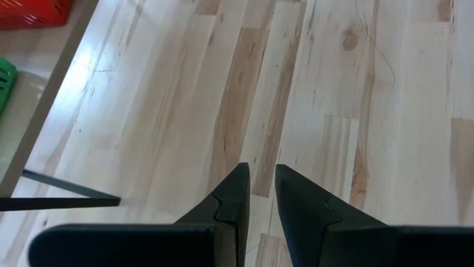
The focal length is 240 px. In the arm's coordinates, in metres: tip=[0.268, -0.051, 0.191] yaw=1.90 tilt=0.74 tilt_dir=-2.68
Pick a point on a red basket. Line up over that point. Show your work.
Red basket: pixel (24, 13)
Spot straight below the gripper: (266, 210)
Gap right in the picture ≈ -0.192 m
Gap up in the picture ≈ 0.145 m
Picture right, in the arm's axes = (cos(yaw), sin(yaw)) = (cos(1.90), sin(1.90)) = (-0.323, 0.946)
Picture up, in the arm's axes = (-sin(yaw), cos(yaw)) = (-0.946, -0.323)
Move = gap right × picture right + gap up × picture up = -0.192 × (-0.323, 0.946) + 0.145 × (-0.946, -0.323) = (-0.075, -0.228) m
New position = tip + move = (0.268, -0.051) + (-0.075, -0.228) = (0.193, -0.279) m
Length of the move = √((-0.075)² + (-0.228)²) = 0.240 m
Already lined up (within 0.02 m)? 0.240 ≥ 0.02, so no
